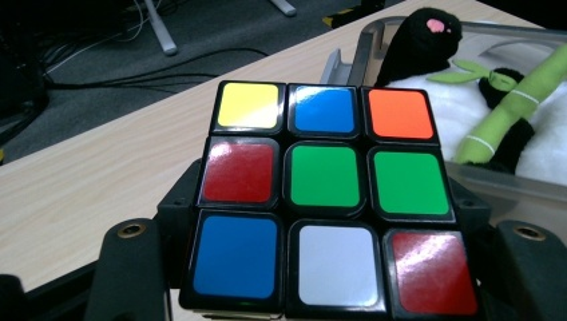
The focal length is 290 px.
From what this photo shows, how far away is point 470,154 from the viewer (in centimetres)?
18.9

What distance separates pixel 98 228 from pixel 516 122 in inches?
14.52

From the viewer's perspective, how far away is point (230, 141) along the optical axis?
7.9 centimetres

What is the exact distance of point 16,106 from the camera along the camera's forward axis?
4.289 feet

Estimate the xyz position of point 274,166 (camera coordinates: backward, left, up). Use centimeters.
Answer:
(-7.5, 0.2, -0.1)

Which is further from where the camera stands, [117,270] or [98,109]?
[98,109]

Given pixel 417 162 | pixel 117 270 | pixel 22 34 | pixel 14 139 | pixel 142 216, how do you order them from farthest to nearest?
1. pixel 22 34
2. pixel 14 139
3. pixel 142 216
4. pixel 417 162
5. pixel 117 270

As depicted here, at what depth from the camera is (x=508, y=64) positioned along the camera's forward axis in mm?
248

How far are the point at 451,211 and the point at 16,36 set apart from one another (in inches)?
82.92

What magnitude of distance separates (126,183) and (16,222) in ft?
0.361

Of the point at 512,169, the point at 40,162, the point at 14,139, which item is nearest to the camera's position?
the point at 512,169

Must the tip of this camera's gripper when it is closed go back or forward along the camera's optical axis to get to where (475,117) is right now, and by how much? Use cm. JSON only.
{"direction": "forward", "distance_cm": 9.0}

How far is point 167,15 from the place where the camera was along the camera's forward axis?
186.3 centimetres

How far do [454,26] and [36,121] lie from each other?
5.455ft

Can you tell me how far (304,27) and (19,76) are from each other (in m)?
1.419

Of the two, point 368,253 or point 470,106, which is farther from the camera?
point 470,106

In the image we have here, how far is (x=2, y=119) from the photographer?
128.9 centimetres

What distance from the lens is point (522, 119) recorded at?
0.664ft

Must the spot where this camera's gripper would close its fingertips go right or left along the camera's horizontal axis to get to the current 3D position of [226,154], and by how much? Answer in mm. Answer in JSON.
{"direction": "left", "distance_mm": 25}

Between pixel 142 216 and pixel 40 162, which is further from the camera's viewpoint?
pixel 40 162

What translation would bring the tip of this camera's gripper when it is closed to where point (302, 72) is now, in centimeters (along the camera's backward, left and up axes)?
(-30.5, -1.8, 13.4)

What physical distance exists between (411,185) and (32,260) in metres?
0.344

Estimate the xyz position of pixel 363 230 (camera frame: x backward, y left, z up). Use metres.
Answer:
(-0.066, -0.018, -0.016)

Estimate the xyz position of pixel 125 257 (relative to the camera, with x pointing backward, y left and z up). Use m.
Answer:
(-0.058, 0.032, -0.019)

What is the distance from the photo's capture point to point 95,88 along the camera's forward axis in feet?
4.701

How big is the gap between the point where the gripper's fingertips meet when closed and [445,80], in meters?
0.166

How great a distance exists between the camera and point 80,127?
127.1cm
